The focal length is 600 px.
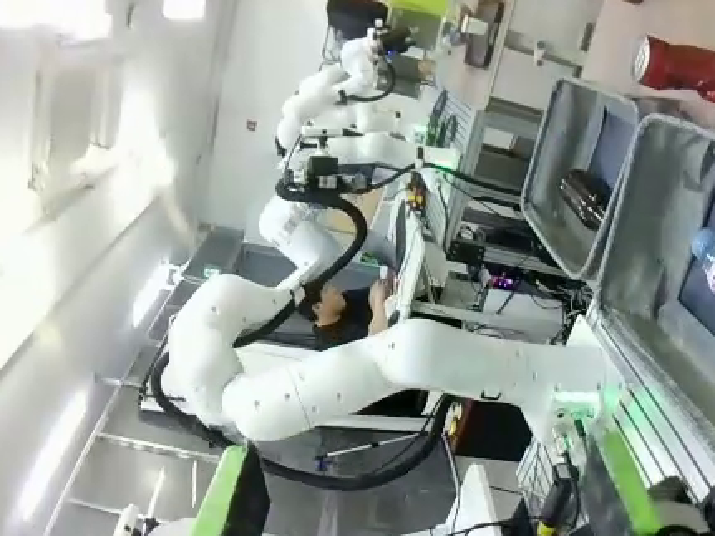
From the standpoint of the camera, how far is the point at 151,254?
4577mm

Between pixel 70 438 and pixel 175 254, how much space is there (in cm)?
208.9

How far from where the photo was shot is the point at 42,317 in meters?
2.990

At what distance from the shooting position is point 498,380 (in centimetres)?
97.8

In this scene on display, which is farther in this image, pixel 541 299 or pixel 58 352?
pixel 58 352

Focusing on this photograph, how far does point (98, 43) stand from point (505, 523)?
10.280 ft

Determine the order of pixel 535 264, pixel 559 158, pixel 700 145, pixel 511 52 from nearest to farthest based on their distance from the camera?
pixel 700 145, pixel 559 158, pixel 511 52, pixel 535 264

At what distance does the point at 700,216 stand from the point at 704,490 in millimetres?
364

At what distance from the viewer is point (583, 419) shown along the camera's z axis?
0.953m

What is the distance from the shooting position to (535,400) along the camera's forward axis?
983 millimetres

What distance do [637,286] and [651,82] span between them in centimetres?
21.9

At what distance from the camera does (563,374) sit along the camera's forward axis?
97.2 cm

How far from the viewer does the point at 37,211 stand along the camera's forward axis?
277.8 centimetres

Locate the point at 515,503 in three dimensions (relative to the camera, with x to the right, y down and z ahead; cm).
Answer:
(34.2, 51.9, 121.6)

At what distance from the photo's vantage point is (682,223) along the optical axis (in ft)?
1.862

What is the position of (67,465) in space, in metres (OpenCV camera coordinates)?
(-1.866, 1.220, 3.358)

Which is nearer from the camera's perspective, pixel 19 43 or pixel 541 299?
pixel 19 43

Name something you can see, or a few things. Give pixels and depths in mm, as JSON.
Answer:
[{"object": "red can", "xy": [687, 68], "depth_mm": 510}]
